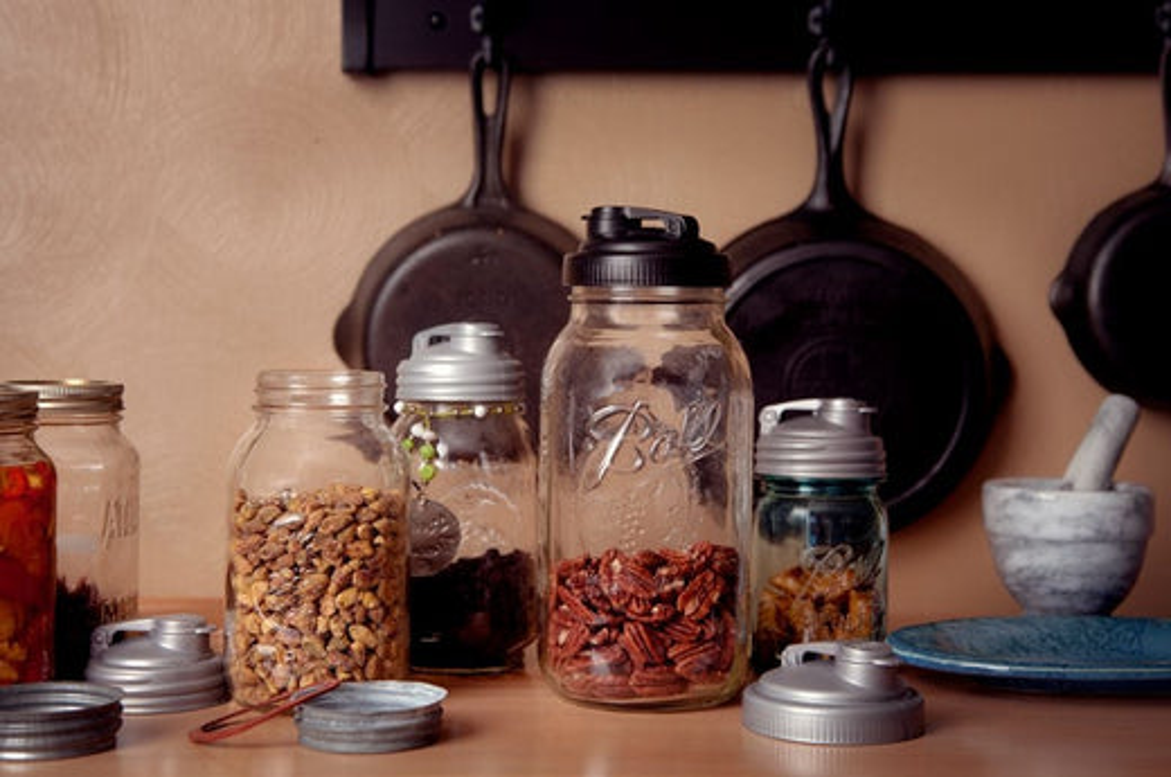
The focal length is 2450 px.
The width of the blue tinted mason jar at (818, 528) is 0.08 m.
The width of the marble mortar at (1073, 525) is 0.12 m.
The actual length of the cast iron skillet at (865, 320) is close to 0.34 m.
